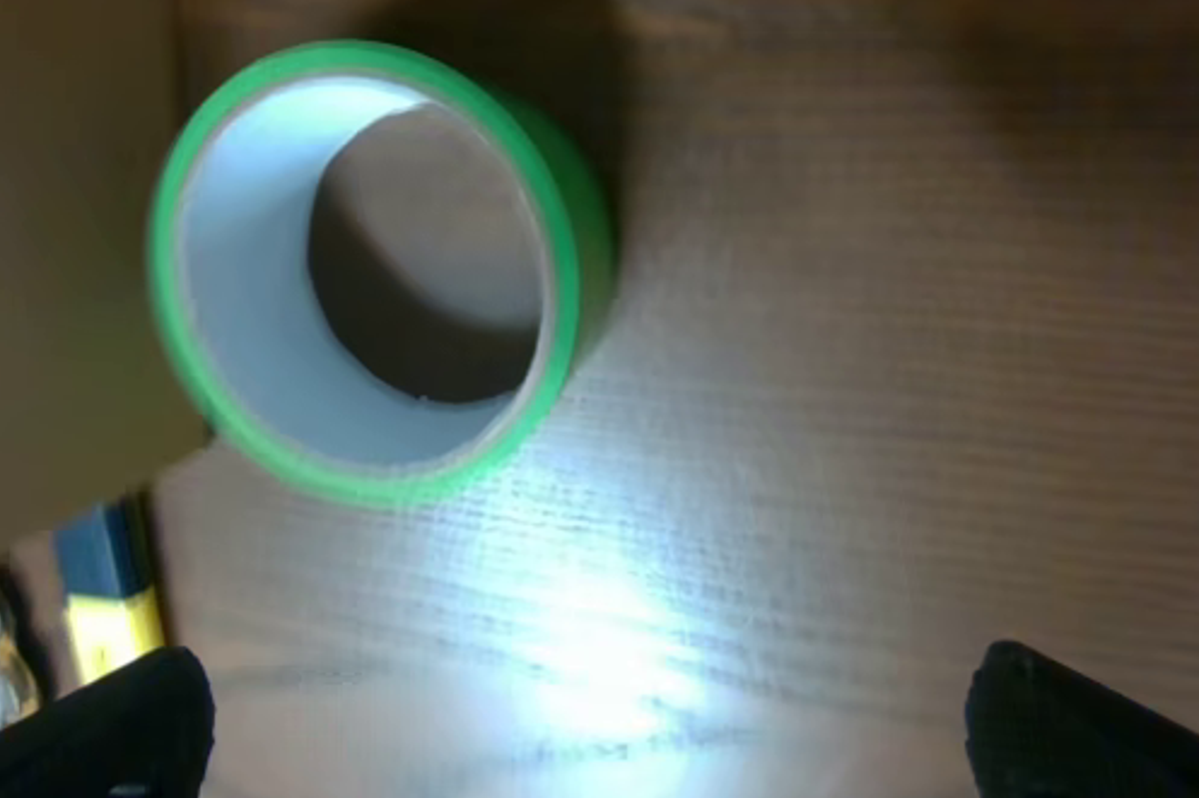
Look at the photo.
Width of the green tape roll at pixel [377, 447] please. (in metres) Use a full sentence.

The green tape roll at pixel [377, 447] has a width of 0.091 metres.

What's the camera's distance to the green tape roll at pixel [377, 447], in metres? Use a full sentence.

The green tape roll at pixel [377, 447] sits 0.179 metres from the camera.

